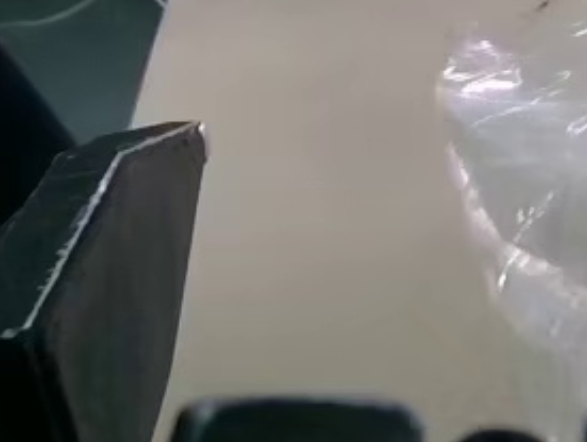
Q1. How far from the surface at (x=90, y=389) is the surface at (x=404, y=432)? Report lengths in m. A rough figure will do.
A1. 0.03 m

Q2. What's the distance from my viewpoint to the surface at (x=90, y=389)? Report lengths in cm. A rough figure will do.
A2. 7 cm

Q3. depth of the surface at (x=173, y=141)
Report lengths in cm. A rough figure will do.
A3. 10 cm

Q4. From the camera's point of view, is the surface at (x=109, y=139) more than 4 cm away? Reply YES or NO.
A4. YES

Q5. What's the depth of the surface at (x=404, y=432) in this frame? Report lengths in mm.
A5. 54 mm

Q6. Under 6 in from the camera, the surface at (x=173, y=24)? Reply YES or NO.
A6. NO

